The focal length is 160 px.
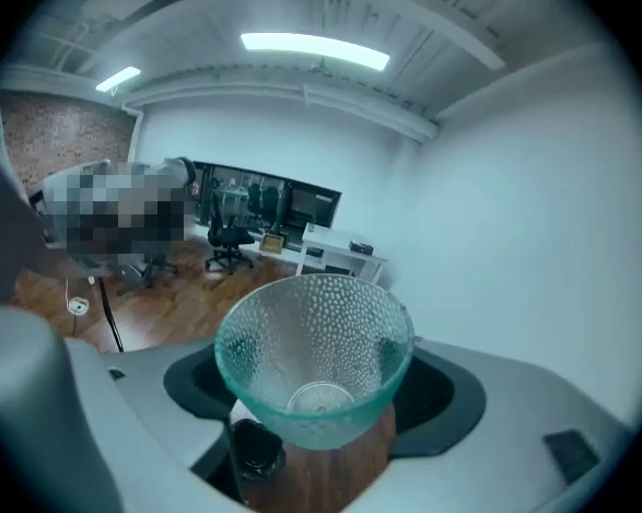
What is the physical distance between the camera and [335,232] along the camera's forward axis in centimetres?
210.6

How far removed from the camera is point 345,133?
1.910 m

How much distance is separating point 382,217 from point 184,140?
341.7 centimetres

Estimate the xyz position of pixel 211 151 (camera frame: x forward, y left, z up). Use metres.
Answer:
(2.027, 1.694, 1.638)

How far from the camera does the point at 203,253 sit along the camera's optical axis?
6.676 feet

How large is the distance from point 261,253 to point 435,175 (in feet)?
8.111

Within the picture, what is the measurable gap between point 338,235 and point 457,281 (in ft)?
4.350

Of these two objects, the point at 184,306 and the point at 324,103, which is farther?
the point at 324,103

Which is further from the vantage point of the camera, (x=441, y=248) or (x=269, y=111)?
(x=269, y=111)

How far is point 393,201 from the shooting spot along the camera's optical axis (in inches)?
77.45

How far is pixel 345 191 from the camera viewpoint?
221.1cm

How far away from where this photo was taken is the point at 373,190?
2175 millimetres

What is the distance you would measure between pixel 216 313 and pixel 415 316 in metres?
1.686

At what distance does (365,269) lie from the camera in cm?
218.9

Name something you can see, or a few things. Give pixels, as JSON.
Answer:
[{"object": "textured glass cup", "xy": [313, 358]}]

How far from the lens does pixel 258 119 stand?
185.5 centimetres

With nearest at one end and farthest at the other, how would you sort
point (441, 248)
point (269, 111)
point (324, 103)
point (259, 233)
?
point (441, 248)
point (324, 103)
point (269, 111)
point (259, 233)

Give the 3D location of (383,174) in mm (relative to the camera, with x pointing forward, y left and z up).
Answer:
(2081, -866, 1131)
